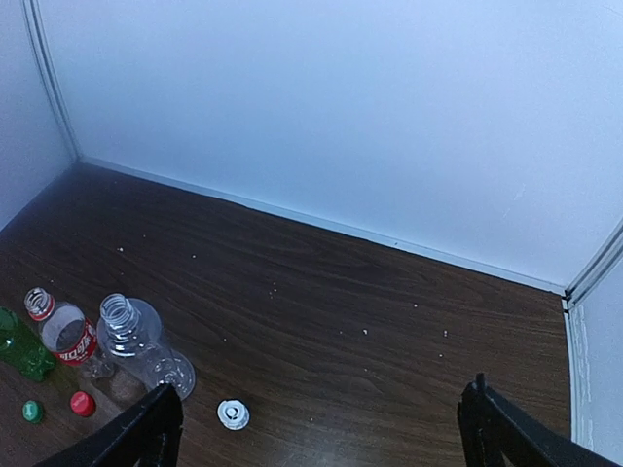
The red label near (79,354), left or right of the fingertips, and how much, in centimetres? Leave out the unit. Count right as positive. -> -26.0
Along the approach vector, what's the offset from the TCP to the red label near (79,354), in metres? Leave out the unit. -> 0.138
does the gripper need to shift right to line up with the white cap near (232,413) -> No.
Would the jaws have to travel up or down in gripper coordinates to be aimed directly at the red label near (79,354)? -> down
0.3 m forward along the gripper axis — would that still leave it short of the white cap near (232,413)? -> No.
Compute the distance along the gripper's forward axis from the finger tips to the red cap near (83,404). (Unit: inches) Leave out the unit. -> 4.8
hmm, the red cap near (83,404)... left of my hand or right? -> left
